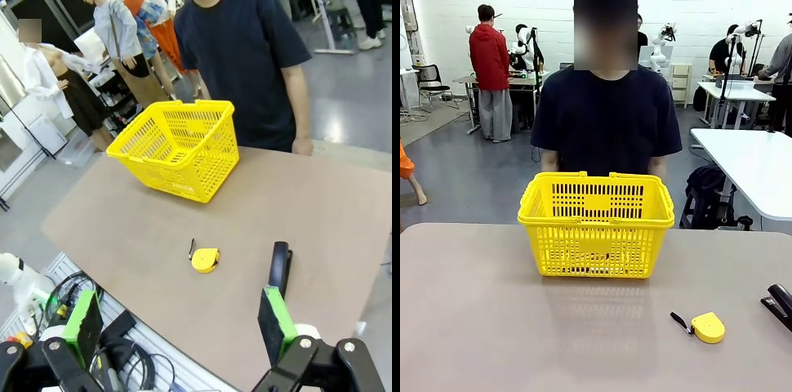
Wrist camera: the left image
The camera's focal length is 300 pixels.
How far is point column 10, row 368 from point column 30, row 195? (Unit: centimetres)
432.6 centimetres
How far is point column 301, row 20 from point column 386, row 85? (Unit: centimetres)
240.8 centimetres
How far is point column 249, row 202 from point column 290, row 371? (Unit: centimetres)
69.0 centimetres
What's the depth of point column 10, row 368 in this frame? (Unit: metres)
0.073 metres
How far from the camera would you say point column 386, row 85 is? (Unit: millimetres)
2246 millimetres
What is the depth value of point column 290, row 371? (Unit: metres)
0.082 metres
